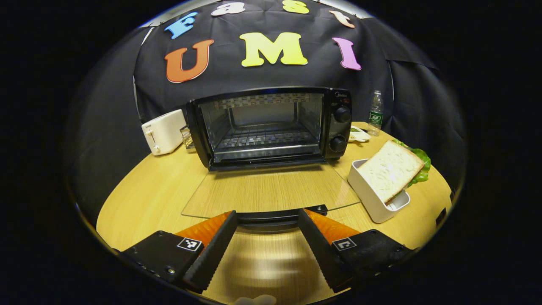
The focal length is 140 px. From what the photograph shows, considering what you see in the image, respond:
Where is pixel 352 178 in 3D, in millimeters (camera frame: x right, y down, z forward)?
(155, 47, 212)

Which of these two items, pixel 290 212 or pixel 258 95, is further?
pixel 258 95

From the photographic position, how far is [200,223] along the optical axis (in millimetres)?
101

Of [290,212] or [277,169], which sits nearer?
[290,212]

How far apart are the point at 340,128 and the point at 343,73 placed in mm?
565

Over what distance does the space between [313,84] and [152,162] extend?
794 millimetres

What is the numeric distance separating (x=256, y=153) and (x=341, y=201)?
0.199 m

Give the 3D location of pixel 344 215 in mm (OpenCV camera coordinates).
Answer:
(121, 107, 173)

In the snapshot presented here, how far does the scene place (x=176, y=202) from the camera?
21.6 cm

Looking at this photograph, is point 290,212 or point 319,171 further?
point 319,171

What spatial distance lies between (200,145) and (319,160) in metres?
0.250

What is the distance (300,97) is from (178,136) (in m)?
0.480

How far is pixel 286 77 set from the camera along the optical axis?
1.716ft

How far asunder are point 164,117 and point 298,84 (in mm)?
587

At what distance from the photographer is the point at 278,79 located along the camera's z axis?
0.527 meters

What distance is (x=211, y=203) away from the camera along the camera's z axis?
0.722 ft

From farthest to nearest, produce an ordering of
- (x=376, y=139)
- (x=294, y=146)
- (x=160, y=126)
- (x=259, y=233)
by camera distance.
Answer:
(x=376, y=139) → (x=160, y=126) → (x=294, y=146) → (x=259, y=233)

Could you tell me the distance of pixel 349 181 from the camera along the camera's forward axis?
22.7cm

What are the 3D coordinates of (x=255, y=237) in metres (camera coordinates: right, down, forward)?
(-0.020, 0.129, 0.159)

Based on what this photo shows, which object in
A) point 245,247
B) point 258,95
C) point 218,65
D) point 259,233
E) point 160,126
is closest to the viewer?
point 245,247

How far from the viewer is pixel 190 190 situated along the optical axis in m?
0.249

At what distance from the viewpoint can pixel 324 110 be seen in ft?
0.741

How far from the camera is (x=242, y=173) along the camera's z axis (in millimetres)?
296
